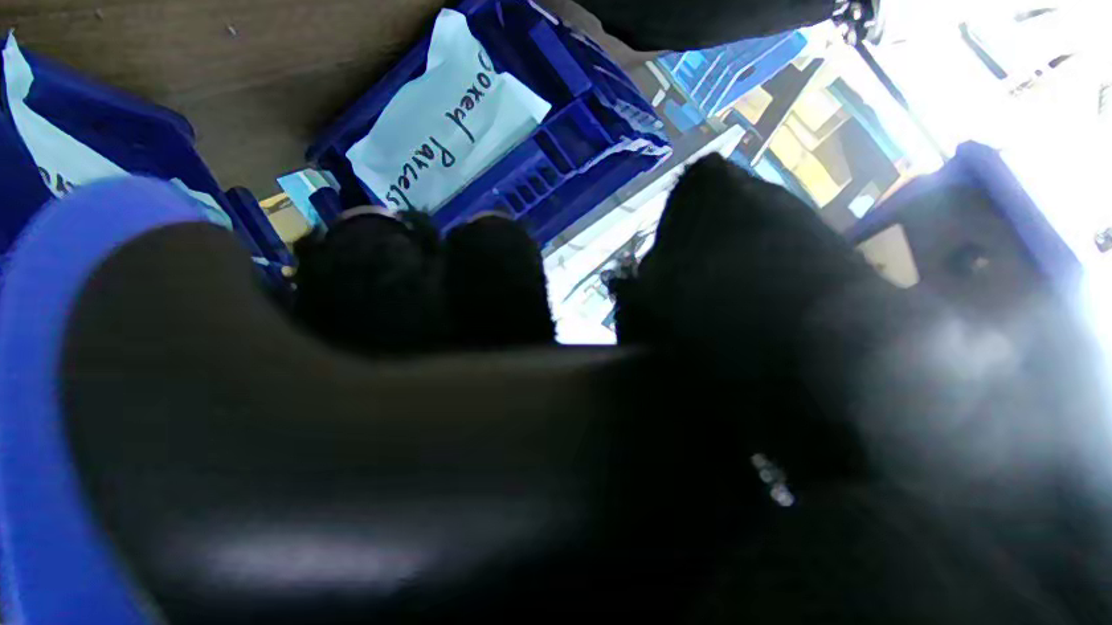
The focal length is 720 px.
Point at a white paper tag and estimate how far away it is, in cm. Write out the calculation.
Location: (465, 111)
Endpoints: (368, 188), (494, 64)
Size in pixels = sqrt((494 - 368)^2 + (188 - 64)^2) = 177 px
True size: about 12.5 cm
Distance = focal length * true size / size in pixels = 720 * 12.5 / 177 = 50.8 cm
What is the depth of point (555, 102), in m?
0.47
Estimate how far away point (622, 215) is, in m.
0.88
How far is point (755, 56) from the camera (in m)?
1.10
